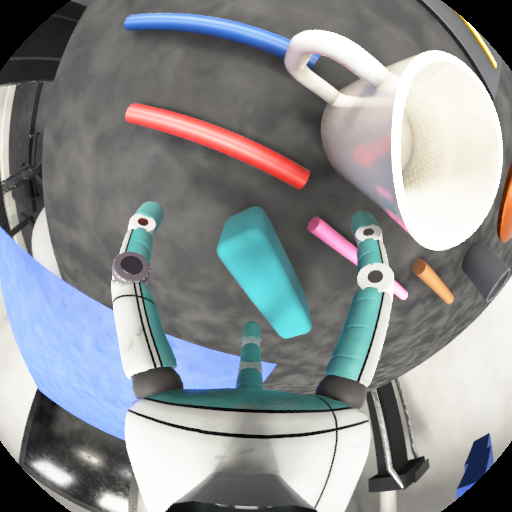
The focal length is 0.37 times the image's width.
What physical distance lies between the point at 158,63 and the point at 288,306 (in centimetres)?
21.4

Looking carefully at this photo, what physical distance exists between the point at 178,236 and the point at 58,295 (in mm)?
332

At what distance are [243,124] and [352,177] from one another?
0.08 m

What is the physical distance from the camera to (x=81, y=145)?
10.4cm

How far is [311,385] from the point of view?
1.408 ft

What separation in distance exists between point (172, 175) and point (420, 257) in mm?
275

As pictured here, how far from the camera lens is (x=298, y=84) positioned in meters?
0.09

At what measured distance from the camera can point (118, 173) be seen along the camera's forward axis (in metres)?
0.13

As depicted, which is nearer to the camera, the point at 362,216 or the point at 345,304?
the point at 362,216

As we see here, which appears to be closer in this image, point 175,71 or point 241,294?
point 175,71

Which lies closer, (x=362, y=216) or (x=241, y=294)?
(x=362, y=216)

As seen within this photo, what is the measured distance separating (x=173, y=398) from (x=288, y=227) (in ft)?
0.47

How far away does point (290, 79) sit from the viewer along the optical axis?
0.288 ft

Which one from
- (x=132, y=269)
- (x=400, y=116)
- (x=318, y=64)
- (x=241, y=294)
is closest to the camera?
(x=400, y=116)

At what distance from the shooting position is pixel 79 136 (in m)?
0.10

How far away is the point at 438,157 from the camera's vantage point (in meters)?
0.07

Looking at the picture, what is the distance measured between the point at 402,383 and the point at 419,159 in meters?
3.05

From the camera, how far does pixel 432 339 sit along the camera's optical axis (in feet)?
1.06

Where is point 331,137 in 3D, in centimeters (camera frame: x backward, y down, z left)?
(-9.0, -6.9, -4.4)

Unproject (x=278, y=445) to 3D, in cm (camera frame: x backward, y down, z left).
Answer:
(-2.0, 3.1, -0.4)

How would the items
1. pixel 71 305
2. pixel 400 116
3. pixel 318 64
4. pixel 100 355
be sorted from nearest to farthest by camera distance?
pixel 400 116, pixel 318 64, pixel 71 305, pixel 100 355

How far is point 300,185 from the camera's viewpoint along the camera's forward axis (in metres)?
0.12

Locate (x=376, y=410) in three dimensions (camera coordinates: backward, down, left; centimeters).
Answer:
(-108.6, 142.2, -110.9)
